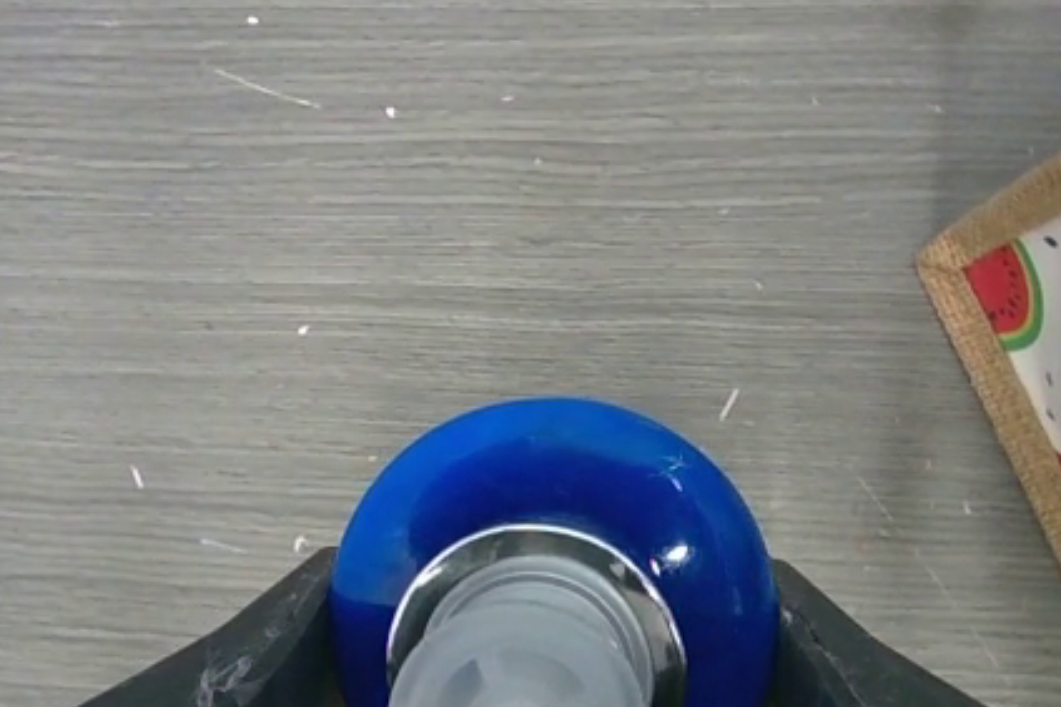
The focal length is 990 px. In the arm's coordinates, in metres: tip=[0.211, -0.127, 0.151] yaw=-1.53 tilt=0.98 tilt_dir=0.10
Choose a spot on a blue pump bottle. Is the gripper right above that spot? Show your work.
Blue pump bottle: at (510, 492)
Where the gripper would land: (545, 582)
Error right in the picture ≈ -0.002 m
Error up in the picture ≈ 0.011 m
Picture right, in the arm's axes = (cos(yaw), sin(yaw)) = (cos(-1.53), sin(-1.53)) = (0.041, -0.999)
Picture up, in the arm's axes = (-sin(yaw), cos(yaw)) = (0.999, 0.041)
Move = error right · picture right + error up · picture up = -0.002 · (0.041, -0.999) + 0.011 · (0.999, 0.041) = (0.011, 0.002) m
New position = tip + move = (0.211, -0.127) + (0.011, 0.002) = (0.222, -0.125) m
Distance to move = √(0.011² + 0.002²) = 0.011 m
Lined up (within 0.02 m)? 0.011 < 0.02, so yes
